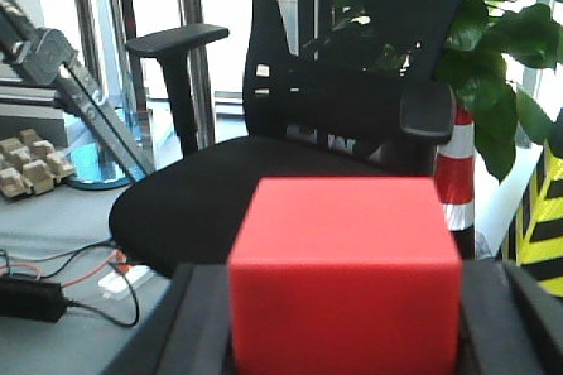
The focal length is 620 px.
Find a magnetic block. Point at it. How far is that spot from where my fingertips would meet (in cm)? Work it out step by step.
Where the fingertips would meet: pixel (340, 289), depth ≈ 12.0 cm
Magnetic block: pixel (345, 265), depth ≈ 8.0 cm
Ahead = object depth - fingertip depth = 8.0 - 12.0 = -4.0 cm
Right of the fingertips ≈ 0.1 cm
Down from the fingertips ≈ -1.3 cm
Total distance = √(ahead² + right² + down²) = √((-4.0)² + 0.1² + (-1.3)²) = 4.2 cm
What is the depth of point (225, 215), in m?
1.14
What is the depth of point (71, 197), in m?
2.08
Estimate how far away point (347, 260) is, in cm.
8.0
